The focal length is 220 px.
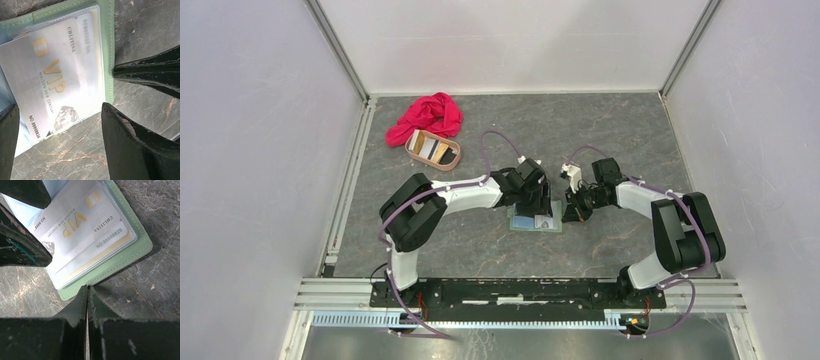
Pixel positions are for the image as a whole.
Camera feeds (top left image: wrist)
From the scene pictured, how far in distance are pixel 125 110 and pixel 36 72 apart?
0.396ft

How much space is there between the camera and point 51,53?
0.142 meters

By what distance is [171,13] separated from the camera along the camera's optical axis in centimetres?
20.3

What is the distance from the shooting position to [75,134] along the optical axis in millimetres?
207

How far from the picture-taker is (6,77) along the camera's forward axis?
13.2 centimetres

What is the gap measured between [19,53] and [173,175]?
0.349ft

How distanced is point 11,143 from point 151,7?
152 millimetres

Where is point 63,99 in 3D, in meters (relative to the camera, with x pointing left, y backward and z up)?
(0.021, -0.167, -0.007)

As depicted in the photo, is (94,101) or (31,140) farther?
(94,101)

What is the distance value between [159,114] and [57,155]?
5.48 inches

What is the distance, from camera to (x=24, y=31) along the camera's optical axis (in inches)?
5.07

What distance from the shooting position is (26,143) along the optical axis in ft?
0.558

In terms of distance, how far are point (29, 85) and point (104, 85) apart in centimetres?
7.3

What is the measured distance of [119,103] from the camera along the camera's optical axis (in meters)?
0.223

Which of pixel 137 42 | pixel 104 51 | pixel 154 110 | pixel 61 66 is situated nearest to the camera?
pixel 61 66

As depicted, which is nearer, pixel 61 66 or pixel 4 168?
pixel 4 168

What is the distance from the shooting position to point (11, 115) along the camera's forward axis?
12.0 centimetres

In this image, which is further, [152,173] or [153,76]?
[153,76]

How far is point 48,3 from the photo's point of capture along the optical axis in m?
0.131

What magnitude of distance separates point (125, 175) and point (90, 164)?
0.517 feet

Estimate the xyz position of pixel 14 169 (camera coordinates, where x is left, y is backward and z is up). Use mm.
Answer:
(65, -184, -69)

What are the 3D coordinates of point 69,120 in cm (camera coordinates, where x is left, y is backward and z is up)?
(1.8, -18.3, -2.5)

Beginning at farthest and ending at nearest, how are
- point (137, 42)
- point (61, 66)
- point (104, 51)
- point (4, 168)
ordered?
1. point (137, 42)
2. point (104, 51)
3. point (61, 66)
4. point (4, 168)
